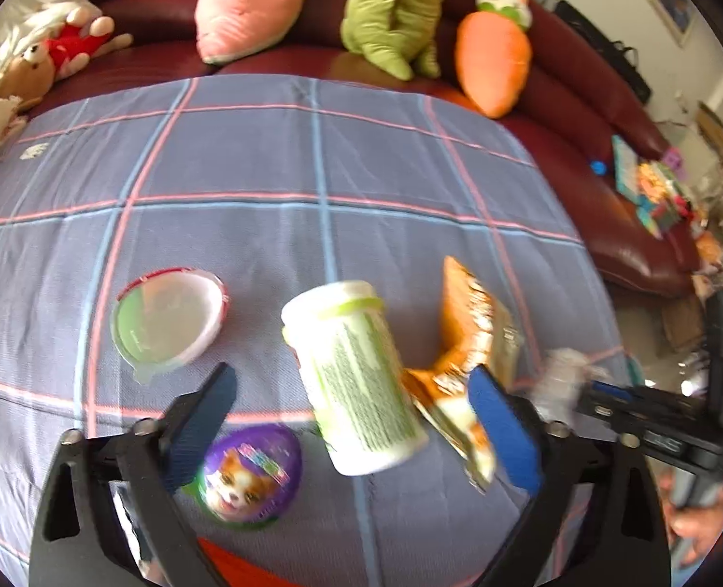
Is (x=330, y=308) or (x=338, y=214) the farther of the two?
(x=338, y=214)

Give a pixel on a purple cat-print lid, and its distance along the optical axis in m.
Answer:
(248, 475), 0.116 m

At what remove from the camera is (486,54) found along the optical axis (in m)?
0.549

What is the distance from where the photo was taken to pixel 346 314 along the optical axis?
0.138 metres

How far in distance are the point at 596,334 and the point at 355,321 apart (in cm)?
31.5

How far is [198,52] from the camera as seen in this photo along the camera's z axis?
17.19 inches

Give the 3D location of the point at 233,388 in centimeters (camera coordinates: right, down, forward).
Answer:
(-4.8, 3.6, 10.1)

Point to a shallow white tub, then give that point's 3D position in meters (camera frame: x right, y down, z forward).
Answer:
(171,316), at (-0.113, 0.014, 0.151)

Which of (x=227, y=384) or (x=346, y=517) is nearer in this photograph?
(x=227, y=384)

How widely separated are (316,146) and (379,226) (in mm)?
111

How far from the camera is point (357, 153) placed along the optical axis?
10.90 inches

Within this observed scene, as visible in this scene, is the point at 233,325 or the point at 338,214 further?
the point at 338,214

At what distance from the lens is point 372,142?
0.294 meters

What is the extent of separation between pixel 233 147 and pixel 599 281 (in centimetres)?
47.8

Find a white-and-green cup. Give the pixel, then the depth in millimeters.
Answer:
[359, 379], 131 millimeters

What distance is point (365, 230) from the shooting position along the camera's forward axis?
0.232 m

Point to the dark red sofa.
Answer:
(601, 118)

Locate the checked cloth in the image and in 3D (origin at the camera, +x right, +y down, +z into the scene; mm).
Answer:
[262,166], at (-86, -111, 234)

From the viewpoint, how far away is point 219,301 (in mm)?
156

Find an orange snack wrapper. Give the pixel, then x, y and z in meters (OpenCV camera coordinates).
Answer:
(470, 321), at (0.066, 0.017, 0.171)

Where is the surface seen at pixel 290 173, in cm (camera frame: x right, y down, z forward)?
(-6.1, -10.4, 23.9)

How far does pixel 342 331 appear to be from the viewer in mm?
136

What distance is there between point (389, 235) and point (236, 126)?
0.197 m
